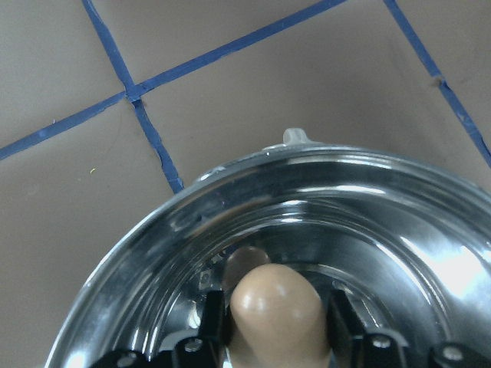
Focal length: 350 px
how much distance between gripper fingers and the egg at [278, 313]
2.7 centimetres
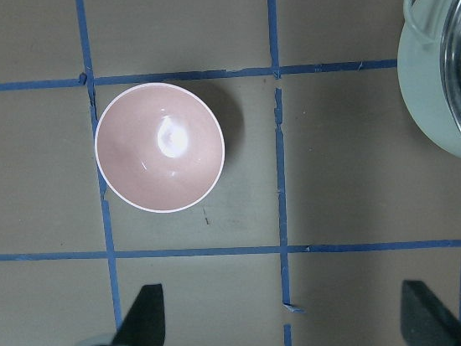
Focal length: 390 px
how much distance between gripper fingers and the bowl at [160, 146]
37.3 centimetres
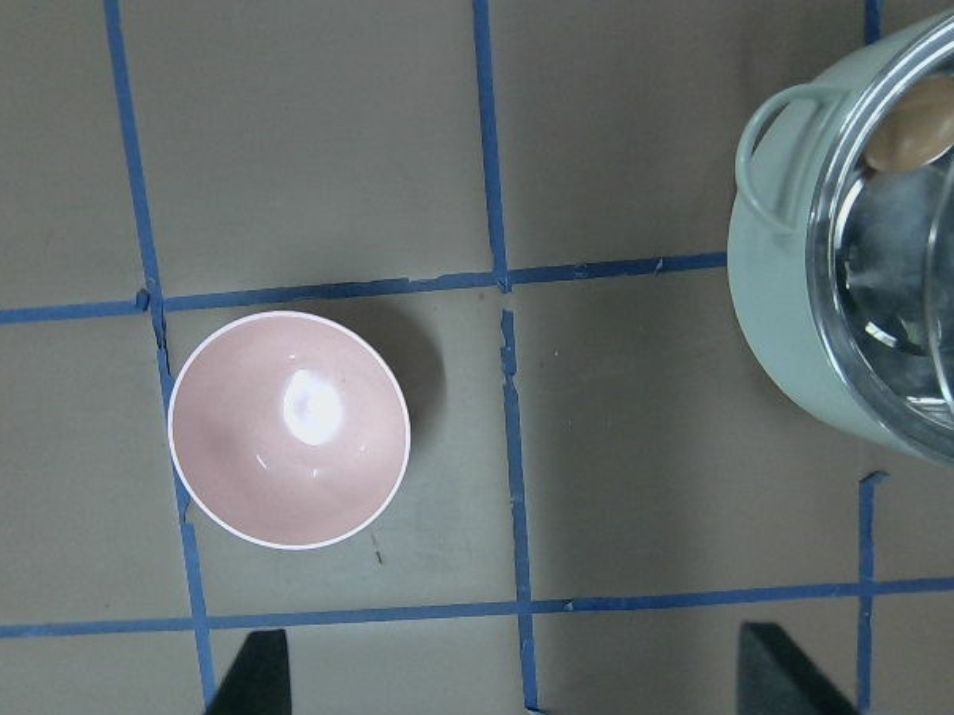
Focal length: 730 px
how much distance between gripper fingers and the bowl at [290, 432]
37.4 centimetres
